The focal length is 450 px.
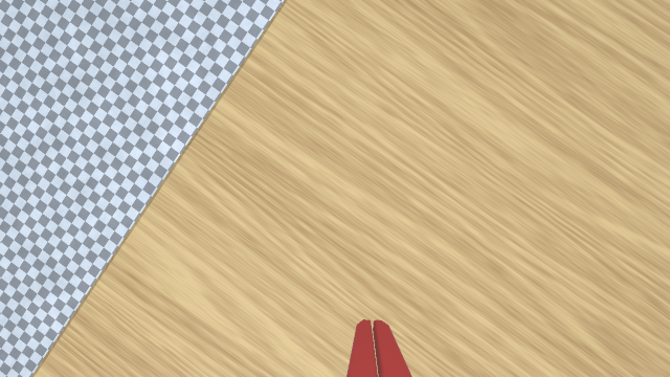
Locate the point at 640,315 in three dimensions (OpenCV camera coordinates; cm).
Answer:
(12.1, 5.0, 17.9)

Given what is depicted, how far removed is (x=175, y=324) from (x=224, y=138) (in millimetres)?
84

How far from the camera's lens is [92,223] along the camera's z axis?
1.024m

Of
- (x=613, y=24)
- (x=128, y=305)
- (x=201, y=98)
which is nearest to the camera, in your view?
(x=613, y=24)

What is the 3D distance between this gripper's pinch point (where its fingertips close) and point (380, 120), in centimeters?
10.0

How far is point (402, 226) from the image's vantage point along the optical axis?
0.186 metres

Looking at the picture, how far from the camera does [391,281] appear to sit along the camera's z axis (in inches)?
7.39

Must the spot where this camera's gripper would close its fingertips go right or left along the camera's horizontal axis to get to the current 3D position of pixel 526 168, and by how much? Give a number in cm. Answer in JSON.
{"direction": "right", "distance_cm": 6.8}

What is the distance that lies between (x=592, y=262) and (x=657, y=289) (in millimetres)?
27

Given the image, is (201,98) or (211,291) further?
(201,98)

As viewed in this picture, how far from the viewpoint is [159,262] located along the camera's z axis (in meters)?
0.197

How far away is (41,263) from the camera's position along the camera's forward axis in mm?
1041

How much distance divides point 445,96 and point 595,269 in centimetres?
9.1

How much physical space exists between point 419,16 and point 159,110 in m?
0.923

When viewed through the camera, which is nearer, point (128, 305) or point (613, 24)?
point (613, 24)

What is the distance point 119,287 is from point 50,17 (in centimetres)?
106.4

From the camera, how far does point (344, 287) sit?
7.46 inches

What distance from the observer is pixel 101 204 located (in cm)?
102.0

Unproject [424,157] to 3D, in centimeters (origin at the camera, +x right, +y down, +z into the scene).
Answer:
(3.6, -1.3, 18.4)

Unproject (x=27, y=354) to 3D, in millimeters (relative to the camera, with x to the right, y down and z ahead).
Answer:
(-715, 386, 1054)

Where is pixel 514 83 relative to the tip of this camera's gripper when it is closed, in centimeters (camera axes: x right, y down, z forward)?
(6.3, -7.4, 7.4)

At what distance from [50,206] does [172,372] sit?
101.4 centimetres

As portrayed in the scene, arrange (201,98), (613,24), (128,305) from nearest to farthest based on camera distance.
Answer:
(613,24), (128,305), (201,98)

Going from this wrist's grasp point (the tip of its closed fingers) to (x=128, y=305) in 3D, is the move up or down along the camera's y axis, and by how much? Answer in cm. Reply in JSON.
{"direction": "down", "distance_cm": 1.9}

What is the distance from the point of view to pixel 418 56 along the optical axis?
0.599 ft

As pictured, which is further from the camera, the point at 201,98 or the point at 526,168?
the point at 201,98

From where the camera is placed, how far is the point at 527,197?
0.181m
